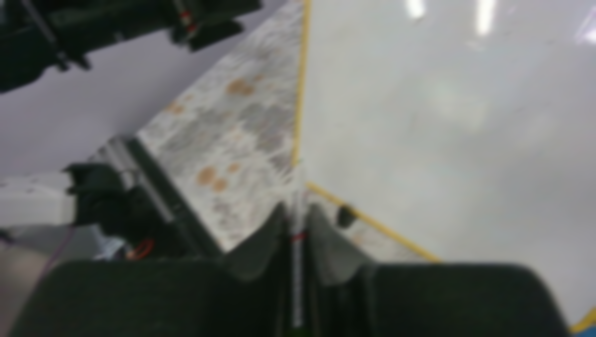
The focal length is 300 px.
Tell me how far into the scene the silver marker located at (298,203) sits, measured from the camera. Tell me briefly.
Around 5.7 in.
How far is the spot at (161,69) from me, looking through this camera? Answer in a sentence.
I'd estimate 27.4 in.
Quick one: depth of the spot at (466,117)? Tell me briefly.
Close to 10.2 in.
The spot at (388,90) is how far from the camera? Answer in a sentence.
It's roughly 11.9 in from the lens.
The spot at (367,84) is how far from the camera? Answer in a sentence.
Its depth is about 12.4 in.
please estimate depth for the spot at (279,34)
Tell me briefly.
Roughly 27.3 in from the viewpoint.
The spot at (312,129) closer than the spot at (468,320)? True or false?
False
